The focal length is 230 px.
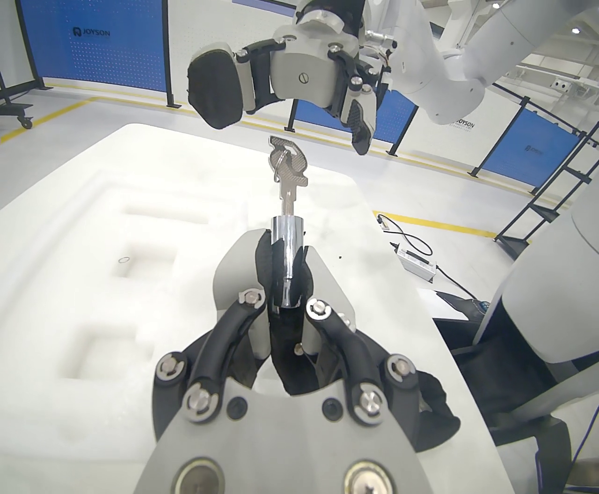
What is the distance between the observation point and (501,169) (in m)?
3.241

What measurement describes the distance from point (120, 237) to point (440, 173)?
3673mm

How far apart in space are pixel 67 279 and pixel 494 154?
459.8 cm

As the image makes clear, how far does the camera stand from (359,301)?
30.3 centimetres

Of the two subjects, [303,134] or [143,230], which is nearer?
[143,230]

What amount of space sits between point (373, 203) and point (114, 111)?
2654 millimetres

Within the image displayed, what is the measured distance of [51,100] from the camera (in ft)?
6.622

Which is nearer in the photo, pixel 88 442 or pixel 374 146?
pixel 88 442

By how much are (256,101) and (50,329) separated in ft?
0.817

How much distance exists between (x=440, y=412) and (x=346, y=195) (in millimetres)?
449

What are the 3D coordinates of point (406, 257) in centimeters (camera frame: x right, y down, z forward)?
(70.7, 4.1, 130.8)

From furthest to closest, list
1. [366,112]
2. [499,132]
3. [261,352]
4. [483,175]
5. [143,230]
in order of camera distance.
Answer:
[483,175], [499,132], [143,230], [366,112], [261,352]

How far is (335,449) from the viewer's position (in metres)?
0.051

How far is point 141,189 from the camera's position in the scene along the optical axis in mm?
299

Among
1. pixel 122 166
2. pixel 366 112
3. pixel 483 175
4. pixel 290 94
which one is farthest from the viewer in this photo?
pixel 483 175

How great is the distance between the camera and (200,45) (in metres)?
2.148

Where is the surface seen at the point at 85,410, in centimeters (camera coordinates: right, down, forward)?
(-12.5, 9.9, 12.7)

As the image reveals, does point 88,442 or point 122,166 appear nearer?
point 88,442

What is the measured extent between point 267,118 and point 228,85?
2.999 metres

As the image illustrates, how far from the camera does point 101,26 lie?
76.09 inches

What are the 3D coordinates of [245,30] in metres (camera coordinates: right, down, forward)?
(-0.407, -2.175, 2.080)

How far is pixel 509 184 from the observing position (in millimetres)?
3379

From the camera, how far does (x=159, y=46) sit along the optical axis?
211.4 centimetres
